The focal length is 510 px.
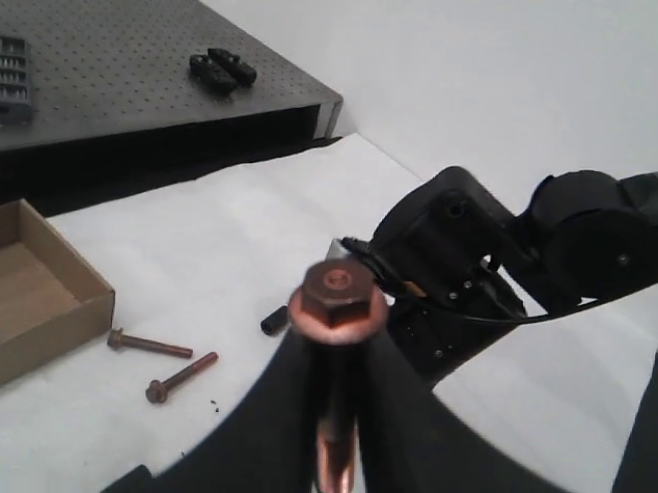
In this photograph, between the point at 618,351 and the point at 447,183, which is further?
the point at 618,351

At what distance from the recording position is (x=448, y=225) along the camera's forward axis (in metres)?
0.308

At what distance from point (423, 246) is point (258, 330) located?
0.899ft

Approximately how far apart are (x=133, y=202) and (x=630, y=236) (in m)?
0.529

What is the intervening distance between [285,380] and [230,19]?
3.670 ft

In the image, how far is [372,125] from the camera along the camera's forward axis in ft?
3.075

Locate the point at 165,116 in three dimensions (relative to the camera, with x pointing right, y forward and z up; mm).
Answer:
(-220, 686, 175)

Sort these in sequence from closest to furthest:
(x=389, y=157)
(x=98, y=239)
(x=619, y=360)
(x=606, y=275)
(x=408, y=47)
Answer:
(x=606, y=275) → (x=98, y=239) → (x=619, y=360) → (x=408, y=47) → (x=389, y=157)

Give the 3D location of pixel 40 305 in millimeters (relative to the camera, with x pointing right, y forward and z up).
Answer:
(-261, 472, -53)

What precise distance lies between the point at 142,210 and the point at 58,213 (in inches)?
3.49

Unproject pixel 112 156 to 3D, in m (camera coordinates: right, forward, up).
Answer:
(-0.270, 0.640, 0.113)

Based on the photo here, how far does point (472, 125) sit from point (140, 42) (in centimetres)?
55.6

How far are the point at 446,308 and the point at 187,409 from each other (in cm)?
25.1

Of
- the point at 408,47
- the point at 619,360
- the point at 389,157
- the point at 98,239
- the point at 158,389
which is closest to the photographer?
the point at 158,389

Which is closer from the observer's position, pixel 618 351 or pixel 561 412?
pixel 561 412

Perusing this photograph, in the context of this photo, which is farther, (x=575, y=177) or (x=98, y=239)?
(x=98, y=239)

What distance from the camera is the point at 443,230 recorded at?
0.309 metres

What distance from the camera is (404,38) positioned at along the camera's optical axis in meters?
0.831

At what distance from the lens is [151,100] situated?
705 mm

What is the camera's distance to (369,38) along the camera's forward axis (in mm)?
872

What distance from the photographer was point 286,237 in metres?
0.673

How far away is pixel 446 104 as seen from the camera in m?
0.825

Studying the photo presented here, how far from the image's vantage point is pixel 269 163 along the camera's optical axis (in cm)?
79.6
